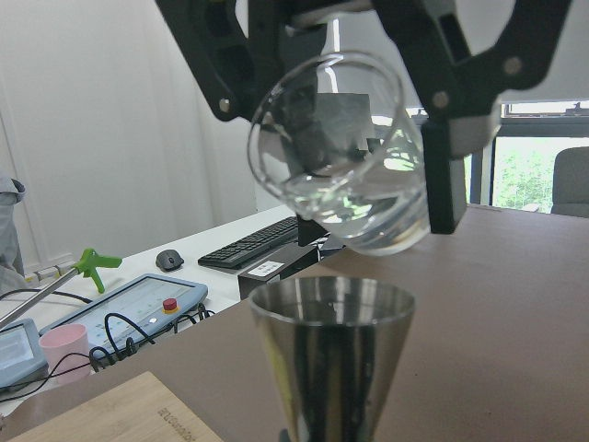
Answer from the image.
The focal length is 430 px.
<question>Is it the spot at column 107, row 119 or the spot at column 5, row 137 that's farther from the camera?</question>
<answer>spot at column 107, row 119</answer>
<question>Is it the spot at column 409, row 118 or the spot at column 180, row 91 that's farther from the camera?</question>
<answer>spot at column 180, row 91</answer>
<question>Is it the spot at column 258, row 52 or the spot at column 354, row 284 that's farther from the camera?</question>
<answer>spot at column 258, row 52</answer>
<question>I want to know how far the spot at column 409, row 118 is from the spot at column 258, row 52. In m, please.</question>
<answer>0.07</answer>
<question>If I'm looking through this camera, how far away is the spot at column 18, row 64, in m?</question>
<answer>2.09</answer>
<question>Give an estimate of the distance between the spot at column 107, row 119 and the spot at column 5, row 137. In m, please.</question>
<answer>0.53</answer>
